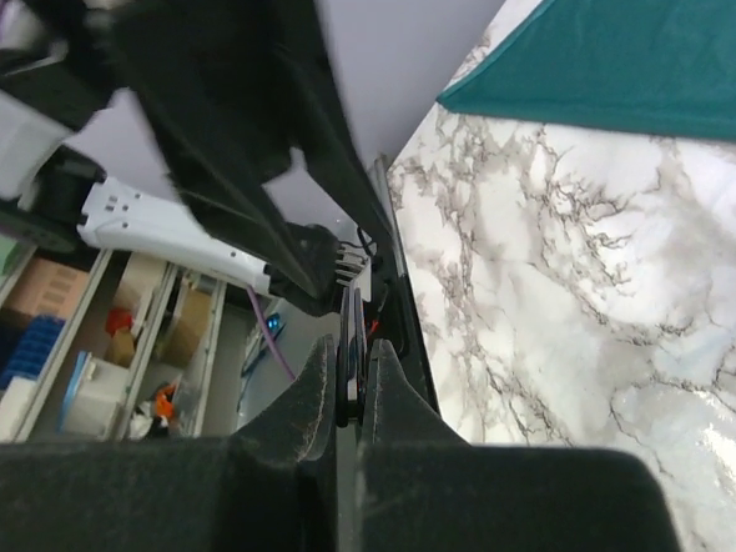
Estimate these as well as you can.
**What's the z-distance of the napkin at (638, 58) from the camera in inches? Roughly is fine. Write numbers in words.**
Fifteen inches.

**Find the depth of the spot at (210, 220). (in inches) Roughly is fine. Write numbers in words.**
Nine inches.

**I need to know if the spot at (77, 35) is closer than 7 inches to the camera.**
No.

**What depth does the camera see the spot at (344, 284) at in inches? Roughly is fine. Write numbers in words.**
Twenty-two inches.

